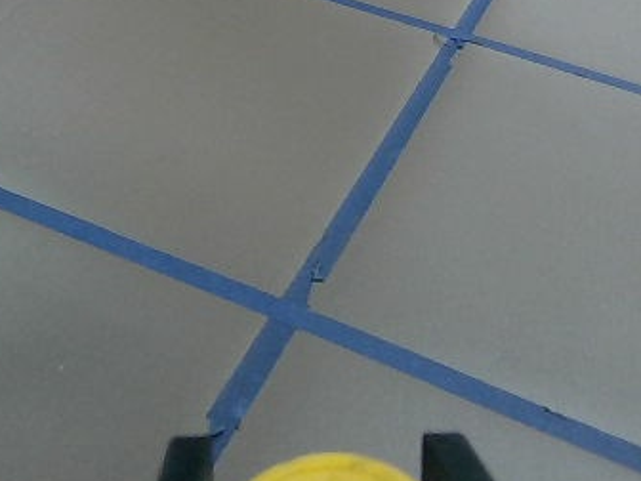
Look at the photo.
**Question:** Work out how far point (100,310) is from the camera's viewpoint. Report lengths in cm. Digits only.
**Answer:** 29.2

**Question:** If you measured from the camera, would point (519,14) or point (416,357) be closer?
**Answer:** point (416,357)

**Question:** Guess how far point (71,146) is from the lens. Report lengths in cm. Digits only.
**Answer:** 35.4

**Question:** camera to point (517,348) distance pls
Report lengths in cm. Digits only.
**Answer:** 31.2

